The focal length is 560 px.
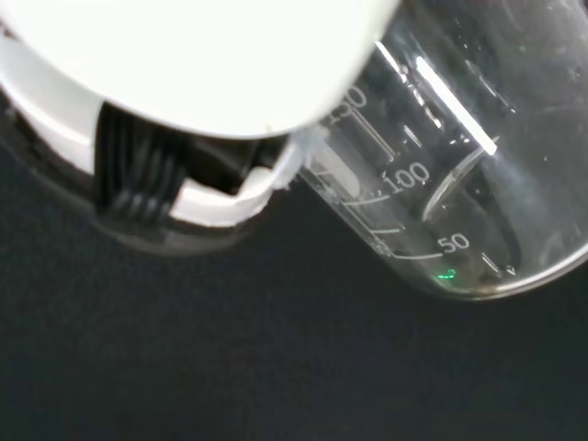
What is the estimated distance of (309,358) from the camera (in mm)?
302

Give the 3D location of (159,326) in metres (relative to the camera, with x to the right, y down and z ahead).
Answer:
(-0.067, 0.051, 0.273)

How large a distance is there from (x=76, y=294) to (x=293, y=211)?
0.108 m

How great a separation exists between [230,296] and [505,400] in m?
0.189

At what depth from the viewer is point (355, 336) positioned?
1.014 feet

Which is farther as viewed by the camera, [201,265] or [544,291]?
[544,291]

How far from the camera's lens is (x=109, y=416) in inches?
10.77

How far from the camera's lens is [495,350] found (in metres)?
0.340

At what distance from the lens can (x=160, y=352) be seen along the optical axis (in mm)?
276

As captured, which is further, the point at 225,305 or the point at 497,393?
the point at 497,393

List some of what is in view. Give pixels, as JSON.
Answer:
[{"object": "held beaker", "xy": [460, 175]}]

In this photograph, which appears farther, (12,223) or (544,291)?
(544,291)

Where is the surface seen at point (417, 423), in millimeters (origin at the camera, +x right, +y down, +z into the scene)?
(70, 118, 330)

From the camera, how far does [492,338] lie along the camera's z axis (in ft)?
1.109

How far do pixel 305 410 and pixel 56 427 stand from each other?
0.124 m

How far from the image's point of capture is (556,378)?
1.166ft

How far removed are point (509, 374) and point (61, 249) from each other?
0.869 feet

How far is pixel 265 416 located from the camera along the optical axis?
299 mm
